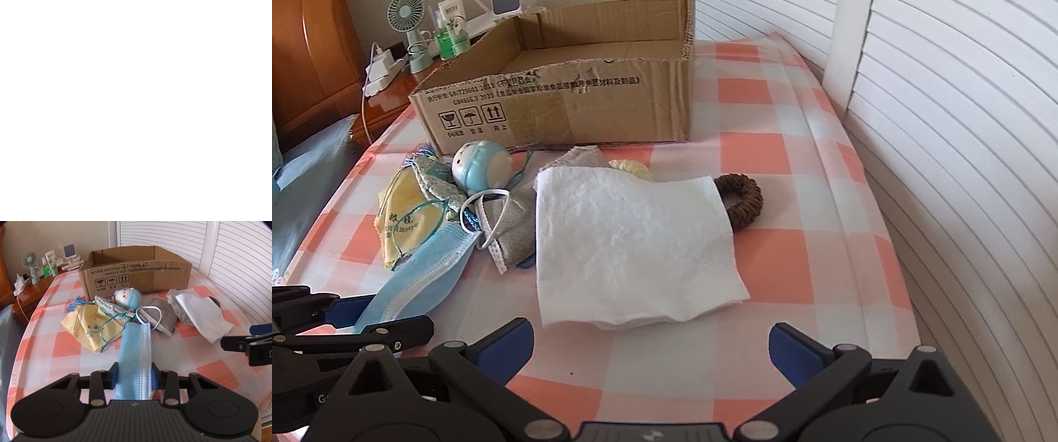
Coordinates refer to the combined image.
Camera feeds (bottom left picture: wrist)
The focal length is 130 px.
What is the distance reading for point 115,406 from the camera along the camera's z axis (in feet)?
0.184

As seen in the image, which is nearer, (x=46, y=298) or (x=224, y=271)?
(x=46, y=298)

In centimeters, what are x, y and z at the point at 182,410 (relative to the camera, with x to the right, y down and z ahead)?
(2.5, 3.9, 5.4)

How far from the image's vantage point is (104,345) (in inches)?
7.41

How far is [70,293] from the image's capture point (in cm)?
30.3

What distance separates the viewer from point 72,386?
71 mm

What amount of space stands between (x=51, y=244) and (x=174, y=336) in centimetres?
98.6

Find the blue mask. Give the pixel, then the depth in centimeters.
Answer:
(135, 350), 15.7 centimeters

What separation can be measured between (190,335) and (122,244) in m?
0.956

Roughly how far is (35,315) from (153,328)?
0.944ft

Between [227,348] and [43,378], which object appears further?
[43,378]

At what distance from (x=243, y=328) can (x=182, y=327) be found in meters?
0.167

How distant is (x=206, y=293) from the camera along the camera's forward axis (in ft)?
0.971

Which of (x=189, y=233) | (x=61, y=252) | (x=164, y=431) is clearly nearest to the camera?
(x=164, y=431)

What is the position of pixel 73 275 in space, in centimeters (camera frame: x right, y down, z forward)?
(-22.6, -21.8, 38.7)

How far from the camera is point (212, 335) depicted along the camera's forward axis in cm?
17.8

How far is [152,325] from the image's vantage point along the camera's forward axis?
20.7 centimetres

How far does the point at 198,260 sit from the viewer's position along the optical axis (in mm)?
436

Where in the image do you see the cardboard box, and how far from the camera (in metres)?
(136, 275), 0.244 metres
